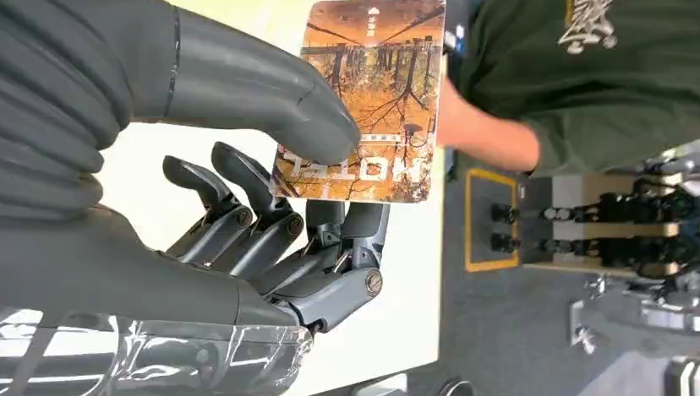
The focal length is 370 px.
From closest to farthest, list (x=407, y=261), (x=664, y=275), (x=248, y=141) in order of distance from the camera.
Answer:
(x=248, y=141) < (x=407, y=261) < (x=664, y=275)

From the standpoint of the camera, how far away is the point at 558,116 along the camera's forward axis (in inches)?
24.11

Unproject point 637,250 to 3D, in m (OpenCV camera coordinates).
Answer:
(1.336, 0.244, 1.666)

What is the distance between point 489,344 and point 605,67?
1.930 m

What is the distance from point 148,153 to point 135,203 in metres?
0.038

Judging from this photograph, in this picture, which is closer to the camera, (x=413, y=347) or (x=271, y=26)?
(x=271, y=26)

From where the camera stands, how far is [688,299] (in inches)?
60.17

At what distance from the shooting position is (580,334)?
301.3 centimetres

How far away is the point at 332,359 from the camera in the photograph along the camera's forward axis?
36.4 centimetres

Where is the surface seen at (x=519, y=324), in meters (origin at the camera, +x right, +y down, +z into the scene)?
(1.142, 0.855, 2.429)

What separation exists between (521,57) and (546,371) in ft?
9.261

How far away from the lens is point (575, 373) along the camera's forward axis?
312.9 cm

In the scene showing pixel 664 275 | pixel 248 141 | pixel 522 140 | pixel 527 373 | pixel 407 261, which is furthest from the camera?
pixel 527 373

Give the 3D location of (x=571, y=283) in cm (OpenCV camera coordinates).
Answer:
(192.3, 74.4, 313.2)

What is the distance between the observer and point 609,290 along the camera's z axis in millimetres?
2907

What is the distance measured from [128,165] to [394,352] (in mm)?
335

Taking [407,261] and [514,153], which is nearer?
[407,261]

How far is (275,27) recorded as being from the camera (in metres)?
0.340

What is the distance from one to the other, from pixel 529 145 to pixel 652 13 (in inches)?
10.32

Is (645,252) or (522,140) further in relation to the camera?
(645,252)

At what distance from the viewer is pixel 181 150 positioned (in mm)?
278

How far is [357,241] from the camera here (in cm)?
13.1

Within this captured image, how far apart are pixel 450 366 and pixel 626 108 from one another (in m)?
1.626
